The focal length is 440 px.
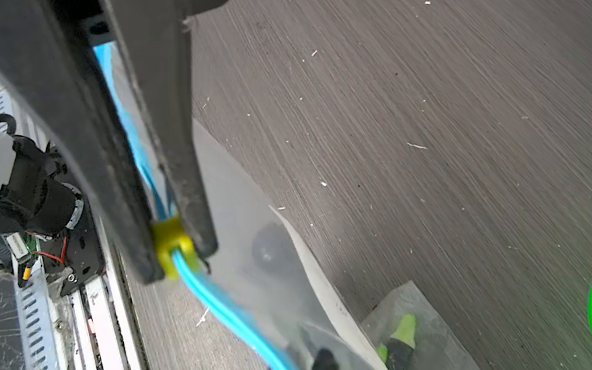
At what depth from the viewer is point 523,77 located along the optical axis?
49.2 cm

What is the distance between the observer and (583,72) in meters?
0.475

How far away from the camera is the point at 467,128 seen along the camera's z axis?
1.612ft

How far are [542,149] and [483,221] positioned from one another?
0.100 meters

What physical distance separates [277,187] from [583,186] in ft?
1.084

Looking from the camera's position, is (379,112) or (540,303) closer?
(540,303)

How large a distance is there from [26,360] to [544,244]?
586mm

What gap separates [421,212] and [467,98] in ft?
0.464

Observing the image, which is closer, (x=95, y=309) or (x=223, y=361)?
(x=223, y=361)

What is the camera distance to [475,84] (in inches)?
19.86

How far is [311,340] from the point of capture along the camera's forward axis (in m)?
0.096

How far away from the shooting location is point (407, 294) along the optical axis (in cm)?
43.6

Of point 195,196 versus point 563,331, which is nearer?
point 195,196

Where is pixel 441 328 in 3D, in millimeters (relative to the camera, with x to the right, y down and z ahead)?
(135, 119, 416)

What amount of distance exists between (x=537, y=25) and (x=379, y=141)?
0.785 feet

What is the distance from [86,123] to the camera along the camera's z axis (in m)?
0.097

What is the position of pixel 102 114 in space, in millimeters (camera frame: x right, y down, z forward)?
(-44, -16, 101)

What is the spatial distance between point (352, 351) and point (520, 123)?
0.459m

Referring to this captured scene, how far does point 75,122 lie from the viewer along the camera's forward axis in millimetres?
97

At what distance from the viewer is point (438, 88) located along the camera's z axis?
1.692 feet

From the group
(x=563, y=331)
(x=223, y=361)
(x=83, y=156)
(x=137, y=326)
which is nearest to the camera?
(x=83, y=156)

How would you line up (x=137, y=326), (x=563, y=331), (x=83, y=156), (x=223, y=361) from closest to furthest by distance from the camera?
1. (x=83, y=156)
2. (x=563, y=331)
3. (x=223, y=361)
4. (x=137, y=326)

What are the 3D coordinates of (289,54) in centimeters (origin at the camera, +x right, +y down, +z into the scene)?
(-0.9, -17.1, 58.9)
